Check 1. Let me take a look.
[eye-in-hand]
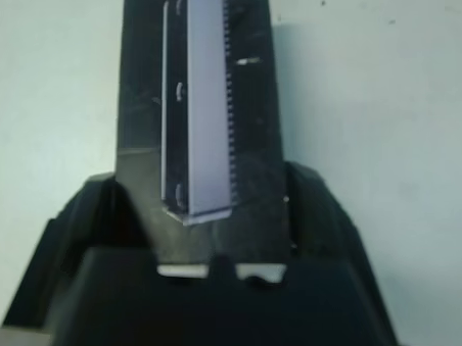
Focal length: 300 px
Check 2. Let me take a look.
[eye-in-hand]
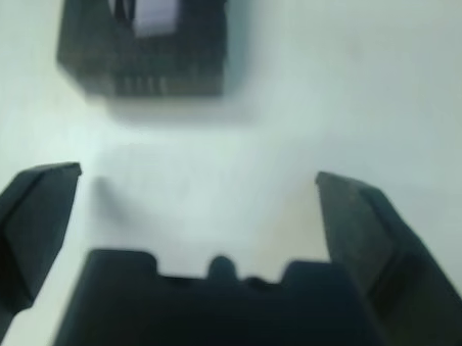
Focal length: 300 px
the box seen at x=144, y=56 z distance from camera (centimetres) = 11.0
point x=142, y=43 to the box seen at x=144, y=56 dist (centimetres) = 0.5
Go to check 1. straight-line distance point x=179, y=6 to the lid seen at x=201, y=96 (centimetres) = 4.2
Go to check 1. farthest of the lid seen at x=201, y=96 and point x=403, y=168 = point x=403, y=168
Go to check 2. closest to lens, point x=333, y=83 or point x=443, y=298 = point x=443, y=298
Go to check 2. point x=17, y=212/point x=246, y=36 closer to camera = point x=17, y=212
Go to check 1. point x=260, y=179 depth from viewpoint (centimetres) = 10.0
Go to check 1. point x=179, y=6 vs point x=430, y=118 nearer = point x=179, y=6
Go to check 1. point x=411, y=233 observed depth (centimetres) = 15.2
